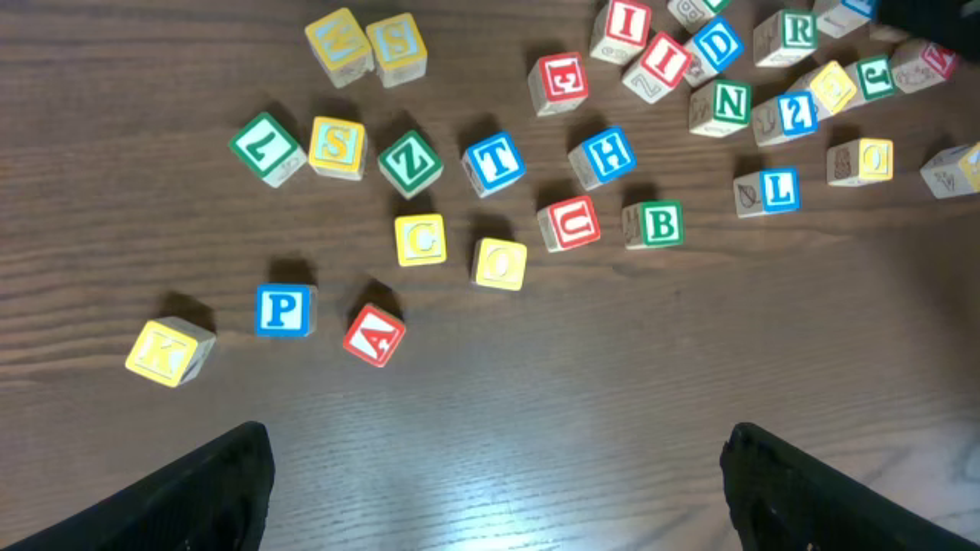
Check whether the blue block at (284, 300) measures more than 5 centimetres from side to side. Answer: No
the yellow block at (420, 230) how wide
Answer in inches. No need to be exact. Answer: Somewhere near 1 inch.
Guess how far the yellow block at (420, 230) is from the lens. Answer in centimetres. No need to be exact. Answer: Estimated at 31 centimetres.
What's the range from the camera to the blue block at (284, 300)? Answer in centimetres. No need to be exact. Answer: The camera is 30 centimetres from the blue block at (284, 300).
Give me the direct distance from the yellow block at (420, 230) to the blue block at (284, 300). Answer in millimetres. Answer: Somewhere around 92 millimetres.
